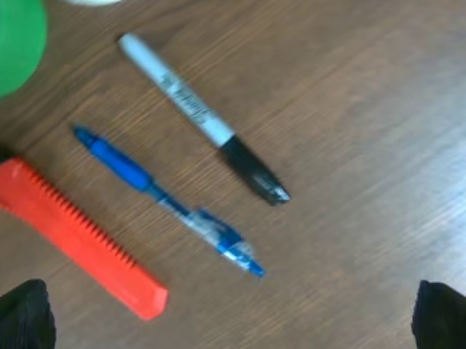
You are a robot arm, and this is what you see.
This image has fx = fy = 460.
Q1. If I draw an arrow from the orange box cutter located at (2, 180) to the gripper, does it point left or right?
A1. right

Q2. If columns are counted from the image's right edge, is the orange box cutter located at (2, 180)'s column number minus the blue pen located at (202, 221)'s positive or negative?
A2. positive

